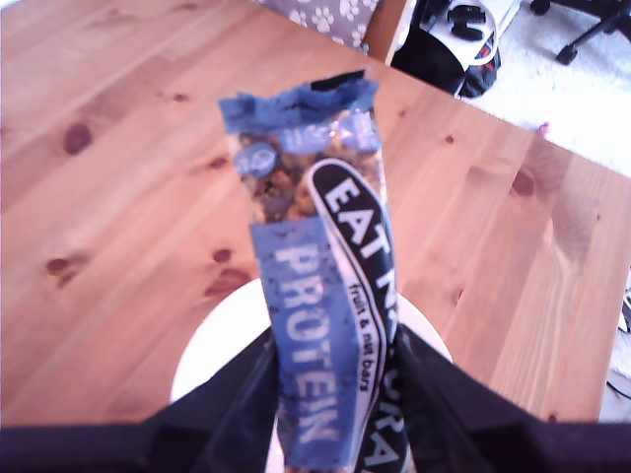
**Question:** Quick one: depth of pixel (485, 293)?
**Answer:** Approx. 0.336 meters

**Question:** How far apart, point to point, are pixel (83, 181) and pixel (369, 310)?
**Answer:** Approx. 0.298 meters

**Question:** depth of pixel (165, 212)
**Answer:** Approx. 0.329 meters

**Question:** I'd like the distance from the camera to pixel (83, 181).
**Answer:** Approx. 0.332 meters

